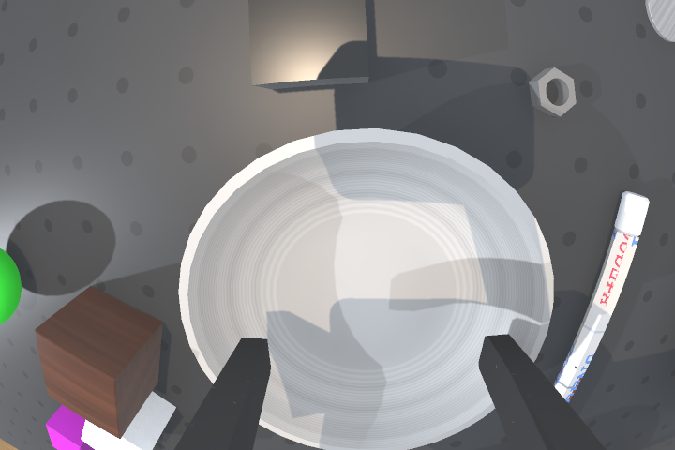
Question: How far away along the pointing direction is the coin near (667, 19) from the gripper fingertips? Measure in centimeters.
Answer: 1.4

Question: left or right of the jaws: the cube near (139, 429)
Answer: left

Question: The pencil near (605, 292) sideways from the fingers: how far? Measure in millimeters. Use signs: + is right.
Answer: 84

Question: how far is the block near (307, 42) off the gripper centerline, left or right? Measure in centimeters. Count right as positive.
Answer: -1.9

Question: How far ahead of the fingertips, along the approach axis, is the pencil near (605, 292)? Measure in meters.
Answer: 0.009

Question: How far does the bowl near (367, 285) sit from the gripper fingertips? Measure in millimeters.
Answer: 23

